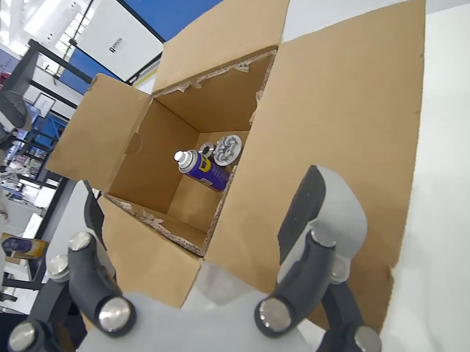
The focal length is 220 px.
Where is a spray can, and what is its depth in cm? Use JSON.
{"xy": [192, 164], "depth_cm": 35.2}
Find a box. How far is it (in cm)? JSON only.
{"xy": [341, 100], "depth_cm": 16.0}
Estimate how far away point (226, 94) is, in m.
0.35
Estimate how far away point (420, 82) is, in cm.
12.7
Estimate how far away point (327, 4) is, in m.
1.35
